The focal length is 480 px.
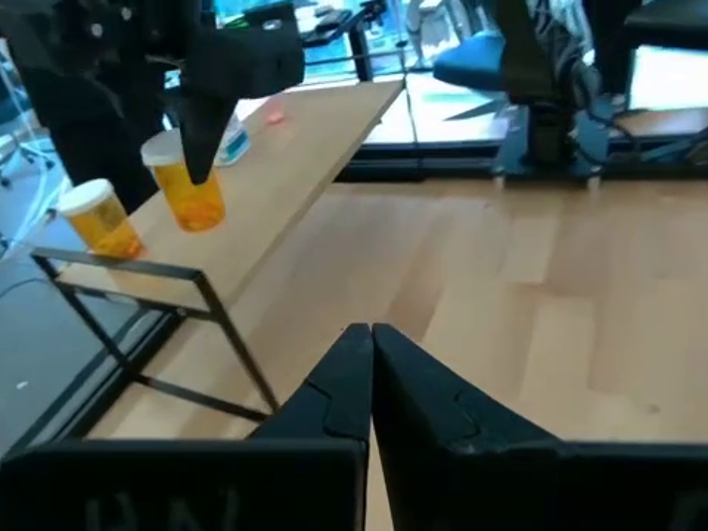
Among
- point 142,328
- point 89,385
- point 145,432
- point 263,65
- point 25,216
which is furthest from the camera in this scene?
point 25,216

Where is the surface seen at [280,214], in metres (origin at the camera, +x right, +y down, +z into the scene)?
(-0.064, -0.044, 0.412)

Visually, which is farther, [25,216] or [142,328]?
[25,216]

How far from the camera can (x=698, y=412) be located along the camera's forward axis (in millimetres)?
351

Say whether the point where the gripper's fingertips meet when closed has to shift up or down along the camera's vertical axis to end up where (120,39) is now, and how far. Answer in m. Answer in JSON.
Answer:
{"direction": "up", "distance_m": 0.143}

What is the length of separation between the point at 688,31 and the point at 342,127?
61.4 centimetres

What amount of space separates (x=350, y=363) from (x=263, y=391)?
1.067 feet

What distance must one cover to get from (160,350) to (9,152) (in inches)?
175.72

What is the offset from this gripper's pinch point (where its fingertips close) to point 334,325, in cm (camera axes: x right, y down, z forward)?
(-2.5, 4.3, 39.2)

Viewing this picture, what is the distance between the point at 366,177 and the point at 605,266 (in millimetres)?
352

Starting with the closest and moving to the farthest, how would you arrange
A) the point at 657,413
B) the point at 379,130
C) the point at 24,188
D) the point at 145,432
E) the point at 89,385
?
the point at 657,413
the point at 145,432
the point at 89,385
the point at 379,130
the point at 24,188

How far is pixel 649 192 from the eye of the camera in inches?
21.63

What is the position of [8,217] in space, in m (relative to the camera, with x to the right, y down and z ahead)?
(-2.459, -0.341, 3.218)

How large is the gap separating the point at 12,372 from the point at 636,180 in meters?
2.327

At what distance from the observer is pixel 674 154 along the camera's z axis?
0.550 meters

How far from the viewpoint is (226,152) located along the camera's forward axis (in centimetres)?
51.0

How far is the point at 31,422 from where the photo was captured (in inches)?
66.46

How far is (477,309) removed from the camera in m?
0.475

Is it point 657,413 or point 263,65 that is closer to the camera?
point 263,65

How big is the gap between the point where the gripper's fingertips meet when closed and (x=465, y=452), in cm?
5.6

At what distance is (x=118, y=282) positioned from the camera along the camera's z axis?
376 mm

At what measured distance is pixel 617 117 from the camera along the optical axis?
670 mm

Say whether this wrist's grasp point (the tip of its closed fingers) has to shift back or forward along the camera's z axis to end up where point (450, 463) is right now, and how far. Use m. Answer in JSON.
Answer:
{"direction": "back", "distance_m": 0.056}

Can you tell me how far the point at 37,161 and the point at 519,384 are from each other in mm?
4479

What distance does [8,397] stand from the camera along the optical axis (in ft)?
5.982

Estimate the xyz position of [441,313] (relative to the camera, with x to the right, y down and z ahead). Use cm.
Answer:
(8.6, 4.8, 48.1)
